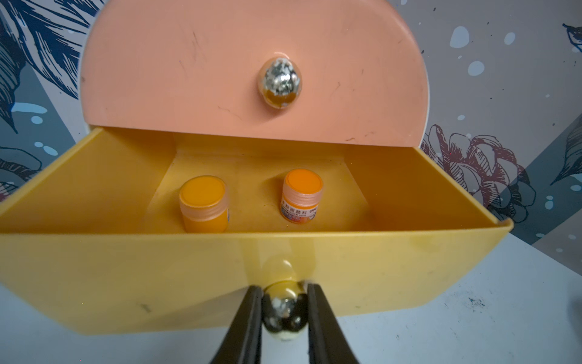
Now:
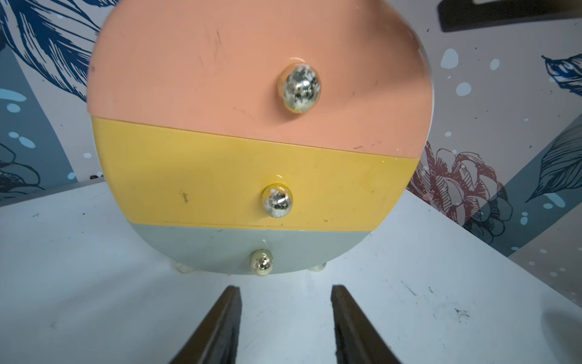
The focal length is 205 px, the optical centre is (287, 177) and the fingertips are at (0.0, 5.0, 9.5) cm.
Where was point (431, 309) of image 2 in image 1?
[443, 299]
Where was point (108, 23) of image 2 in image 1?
[93, 34]
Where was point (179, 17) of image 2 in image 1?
[158, 18]
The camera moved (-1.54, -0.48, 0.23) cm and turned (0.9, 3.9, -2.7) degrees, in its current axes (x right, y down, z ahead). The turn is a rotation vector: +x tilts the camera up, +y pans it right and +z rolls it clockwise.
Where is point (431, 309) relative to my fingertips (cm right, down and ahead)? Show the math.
Same point in image 1: (443, 299)
Lens distortion: small
Corrected for the turn = (443, 299) rotated by (-0.9, -3.9, 2.7) degrees = (418, 304)
Disparity in x = 418 - 431 = -13 px
Pixels from centre = 418 - 287 = 131 px
Depth = (focal length * move right - pixels from centre * move ahead) / disparity = (205 * (-1.54) - 131 * 0.23) / (-13) = (-315.7 - 30.13) / (-13) = -345.83 / (-13) = 26.6 cm
Right of the camera: about 18.9 cm
Down from the camera: about 16.1 cm
Offset = (right, down, depth) - fingertips = (18.9, 16.1, 26.6) - (0.0, 5.0, 9.5) = (18.9, 11.1, 17.1) cm
Between the fingers? no
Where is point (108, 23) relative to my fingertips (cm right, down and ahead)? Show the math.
Same point in image 1: (93, 34)
Lens distortion: small
Corrected for the turn = (93, 34) rotated by (-0.9, -3.9, 2.7) degrees = (75, 19)
Disparity in x = 75 - 108 = -33 px
Pixels from centre = 75 - 287 = -212 px
Depth = (focal length * move right - pixels from centre * move ahead) / disparity = (205 * (-1.54) - (-212) * 0.23) / (-33) = (-315.7 - (-48.76)) / (-33) = -266.94 / (-33) = 8.1 cm
Right of the camera: about -7.1 cm
Down from the camera: about -5.7 cm
Offset = (right, down, depth) - fingertips = (-7.1, -5.7, 8.1) - (0.0, 5.0, 9.5) = (-7.1, -10.7, -1.4) cm
Between the fingers? no
